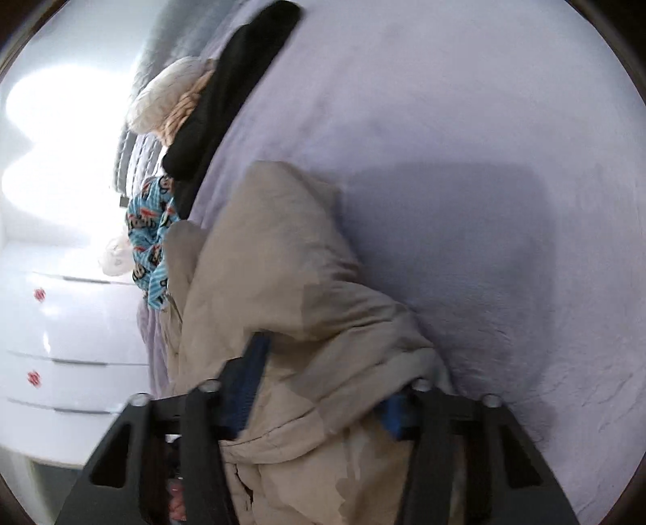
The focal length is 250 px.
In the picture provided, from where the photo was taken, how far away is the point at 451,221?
8.5 cm

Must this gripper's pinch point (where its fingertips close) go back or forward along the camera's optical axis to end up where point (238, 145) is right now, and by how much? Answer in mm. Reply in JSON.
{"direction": "forward", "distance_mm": 157}

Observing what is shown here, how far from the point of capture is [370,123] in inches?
4.69

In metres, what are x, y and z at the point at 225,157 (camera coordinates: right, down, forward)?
(-0.135, -0.176, 0.324)

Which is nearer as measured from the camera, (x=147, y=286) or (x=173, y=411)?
(x=173, y=411)

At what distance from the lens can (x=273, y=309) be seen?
0.368 feet

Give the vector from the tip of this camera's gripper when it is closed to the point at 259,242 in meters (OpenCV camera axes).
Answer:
(-0.031, -0.054, 0.001)

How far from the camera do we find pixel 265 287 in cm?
11.8

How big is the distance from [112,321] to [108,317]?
0.158 ft

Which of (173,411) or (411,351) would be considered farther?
(411,351)

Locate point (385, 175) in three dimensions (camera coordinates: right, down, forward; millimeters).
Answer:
(34, -49, 111)

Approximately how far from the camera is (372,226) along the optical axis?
11.6 cm

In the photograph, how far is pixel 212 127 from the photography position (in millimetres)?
354

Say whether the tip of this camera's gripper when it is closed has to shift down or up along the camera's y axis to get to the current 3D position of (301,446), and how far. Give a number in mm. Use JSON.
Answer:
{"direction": "down", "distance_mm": 38}

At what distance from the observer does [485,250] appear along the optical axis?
7.5 cm

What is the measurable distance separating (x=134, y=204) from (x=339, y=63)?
2.402 feet

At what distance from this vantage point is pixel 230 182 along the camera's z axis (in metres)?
0.28

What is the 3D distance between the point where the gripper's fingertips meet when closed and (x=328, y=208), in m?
0.07

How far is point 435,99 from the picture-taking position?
86 mm

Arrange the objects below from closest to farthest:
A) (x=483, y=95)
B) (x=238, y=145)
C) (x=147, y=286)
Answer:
(x=483, y=95)
(x=238, y=145)
(x=147, y=286)

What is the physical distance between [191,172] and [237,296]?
0.40 metres

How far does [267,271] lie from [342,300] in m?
0.04

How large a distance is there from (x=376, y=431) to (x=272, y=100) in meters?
0.31

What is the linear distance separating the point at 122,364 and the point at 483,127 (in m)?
2.21

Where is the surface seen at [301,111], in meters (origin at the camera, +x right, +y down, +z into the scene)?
(-0.012, -0.139, 0.177)

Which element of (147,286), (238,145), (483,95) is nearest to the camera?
(483,95)

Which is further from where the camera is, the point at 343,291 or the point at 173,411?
the point at 343,291
